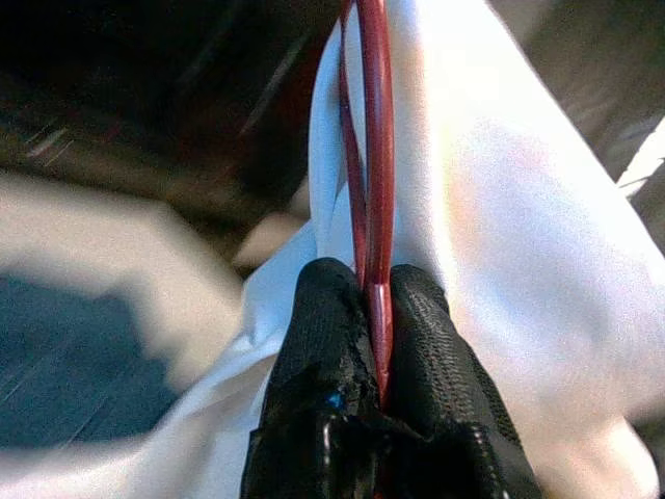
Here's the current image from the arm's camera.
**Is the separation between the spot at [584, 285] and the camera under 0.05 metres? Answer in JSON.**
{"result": false}

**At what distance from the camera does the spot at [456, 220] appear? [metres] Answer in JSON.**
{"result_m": 0.093}

